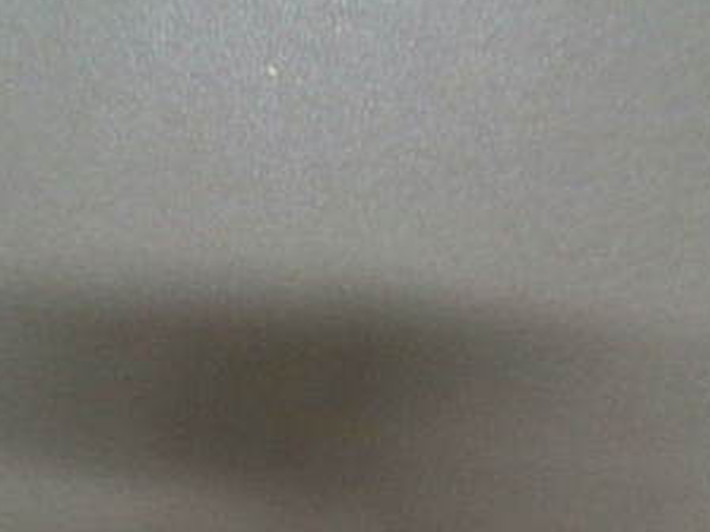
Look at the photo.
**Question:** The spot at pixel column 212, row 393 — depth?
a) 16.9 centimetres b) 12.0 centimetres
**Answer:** a) 16.9 centimetres

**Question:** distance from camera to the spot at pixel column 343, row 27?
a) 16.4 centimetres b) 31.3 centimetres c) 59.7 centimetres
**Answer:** a) 16.4 centimetres

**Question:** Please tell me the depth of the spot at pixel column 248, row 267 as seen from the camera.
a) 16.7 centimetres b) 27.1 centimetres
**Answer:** a) 16.7 centimetres

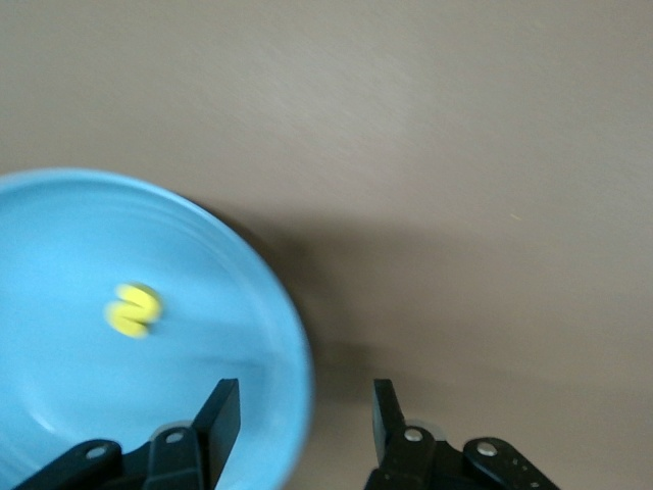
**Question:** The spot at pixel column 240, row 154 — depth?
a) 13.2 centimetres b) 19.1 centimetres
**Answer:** b) 19.1 centimetres

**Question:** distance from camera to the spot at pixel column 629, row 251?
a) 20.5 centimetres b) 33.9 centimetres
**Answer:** a) 20.5 centimetres

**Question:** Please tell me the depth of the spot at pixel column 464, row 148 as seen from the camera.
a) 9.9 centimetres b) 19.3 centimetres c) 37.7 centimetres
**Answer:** b) 19.3 centimetres

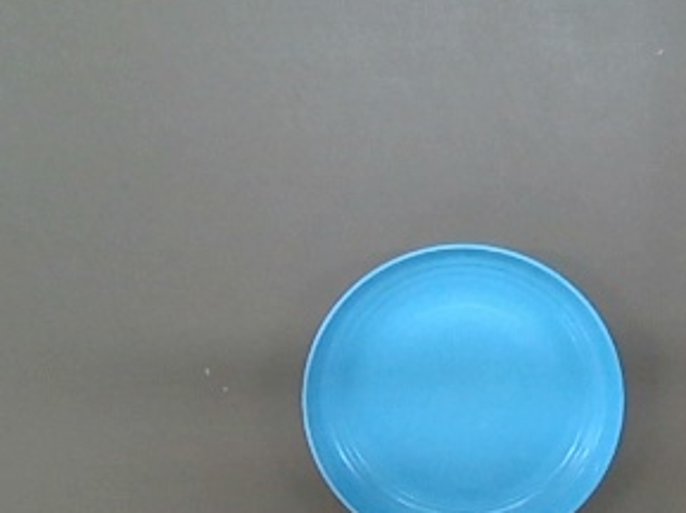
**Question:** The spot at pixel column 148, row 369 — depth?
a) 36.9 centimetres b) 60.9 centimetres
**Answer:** b) 60.9 centimetres

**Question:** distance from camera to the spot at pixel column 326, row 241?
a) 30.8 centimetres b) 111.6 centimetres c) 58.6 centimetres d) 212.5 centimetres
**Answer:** c) 58.6 centimetres

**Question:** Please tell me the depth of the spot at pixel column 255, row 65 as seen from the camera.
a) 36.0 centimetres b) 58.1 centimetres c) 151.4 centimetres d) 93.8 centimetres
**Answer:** b) 58.1 centimetres

